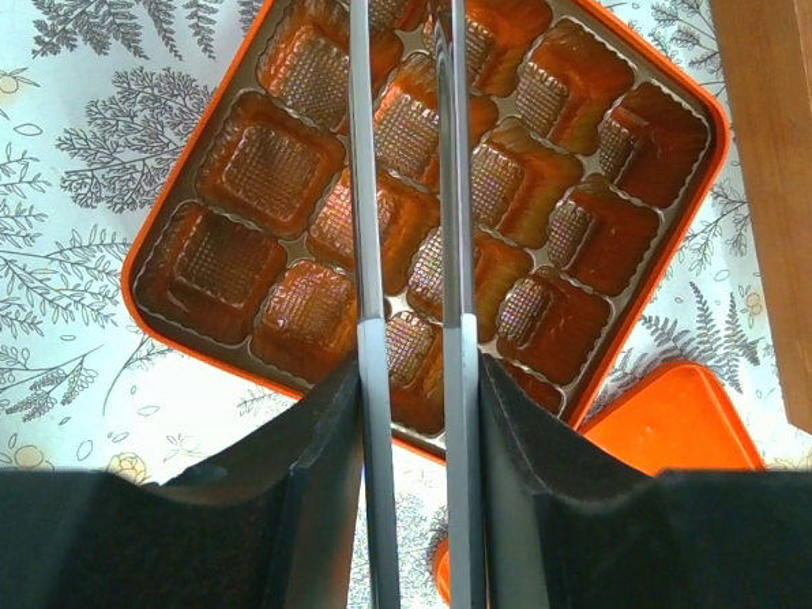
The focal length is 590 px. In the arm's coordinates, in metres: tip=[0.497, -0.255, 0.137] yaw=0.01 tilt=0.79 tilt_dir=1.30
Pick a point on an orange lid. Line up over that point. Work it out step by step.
Orange lid: pixel (670, 428)
Where the gripper would land: (354, 299)
Error right in the picture ≈ 0.175 m
Error up in the picture ≈ -0.080 m
Picture right, in the arm's axes = (cos(yaw), sin(yaw)) = (cos(0.01), sin(0.01)) = (1.000, 0.010)
Picture up, in the arm's axes = (-sin(yaw), cos(yaw)) = (-0.010, 1.000)
Move = error right × picture right + error up × picture up = 0.175 × (1.000, 0.010) + (-0.080) × (-0.010, 1.000) = (0.176, -0.078) m
Target = tip + move = (0.497, -0.255) + (0.176, -0.078) = (0.673, -0.333) m
Length of the move = √(0.176² + (-0.078)²) = 0.193 m
Lined up before moving (within 0.02 m)? 0.193 ≥ 0.02, so no
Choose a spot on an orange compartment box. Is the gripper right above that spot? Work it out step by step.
Orange compartment box: pixel (574, 237)
Where the gripper would land: (354, 299)
Error right in the picture ≈ 0.103 m
Error up in the picture ≈ 0.027 m
Picture right, in the arm's axes = (cos(yaw), sin(yaw)) = (cos(0.01), sin(0.01)) = (1.000, 0.010)
Picture up, in the arm's axes = (-sin(yaw), cos(yaw)) = (-0.010, 1.000)
Move = error right × picture right + error up × picture up = 0.103 × (1.000, 0.010) + 0.027 × (-0.010, 1.000) = (0.103, 0.028) m
Target = tip + move = (0.497, -0.255) + (0.103, 0.028) = (0.600, -0.227) m
Length of the move = √(0.103² + 0.028²) = 0.107 m
Lined up (within 0.02 m)? 0.107 ≥ 0.02, so no
